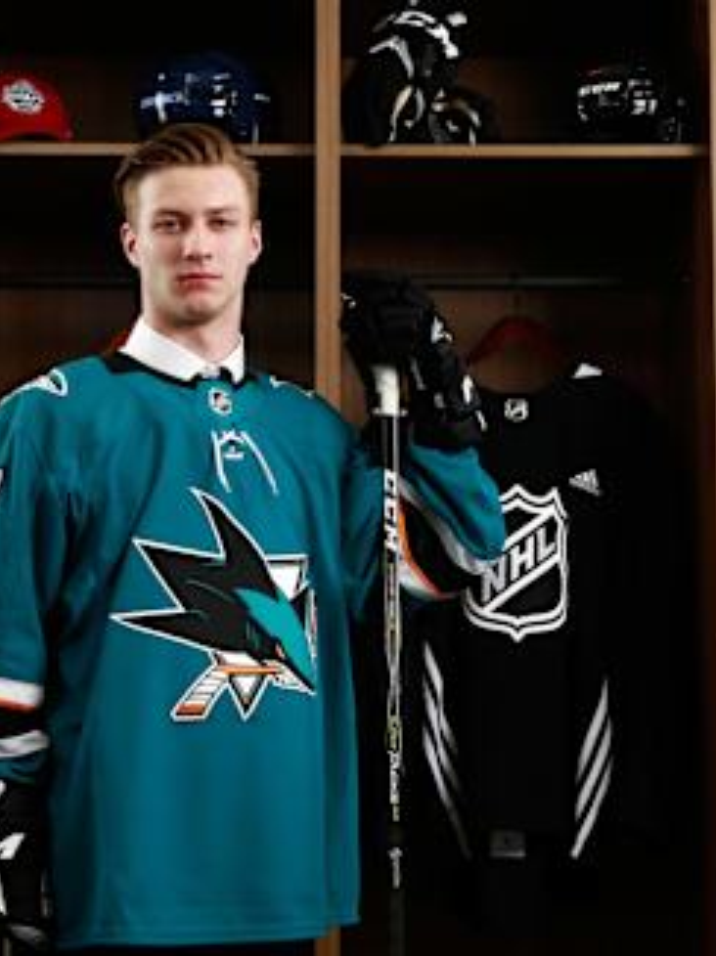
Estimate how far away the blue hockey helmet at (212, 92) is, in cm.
250.2
